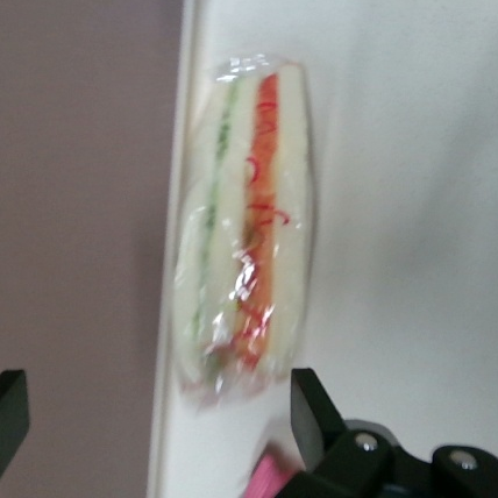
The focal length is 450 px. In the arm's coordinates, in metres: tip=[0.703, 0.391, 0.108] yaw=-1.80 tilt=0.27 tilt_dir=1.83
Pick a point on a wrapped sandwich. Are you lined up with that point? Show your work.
Wrapped sandwich: pixel (243, 236)
Going straight down, the gripper lands at: (214, 274)
Gap right in the picture ≈ 0.016 m
Gap up in the picture ≈ 0.021 m
Picture right, in the arm's axes = (cos(yaw), sin(yaw)) = (cos(-1.80), sin(-1.80)) = (-0.227, -0.974)
Picture up, in the arm's axes = (-sin(yaw), cos(yaw)) = (0.974, -0.227)
Move = gap right * picture right + gap up * picture up = 0.016 * (-0.227, -0.974) + 0.021 * (0.974, -0.227) = (0.017, -0.020) m
Target = tip + move = (0.703, 0.391) + (0.017, -0.020) = (0.720, 0.371) m
Distance to move = sqrt(0.017^2 + (-0.020)^2) = 0.026 m
Lined up (within 0.02 m)? 0.026 >= 0.02, so no
